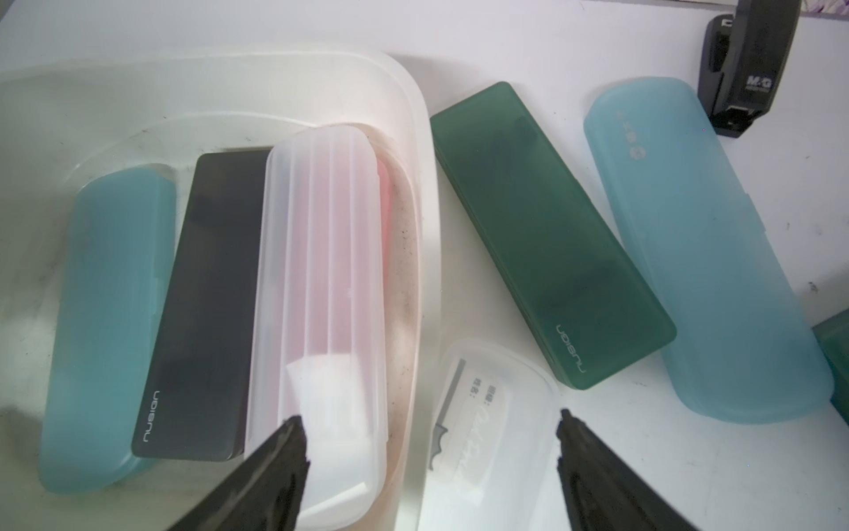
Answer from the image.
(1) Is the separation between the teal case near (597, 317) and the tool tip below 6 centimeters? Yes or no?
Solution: no
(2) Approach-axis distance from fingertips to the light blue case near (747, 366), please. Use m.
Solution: 0.07 meters
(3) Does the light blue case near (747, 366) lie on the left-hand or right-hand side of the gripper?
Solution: right
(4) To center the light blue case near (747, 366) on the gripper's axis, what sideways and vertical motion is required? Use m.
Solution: 0.18 meters right / 0.04 meters down
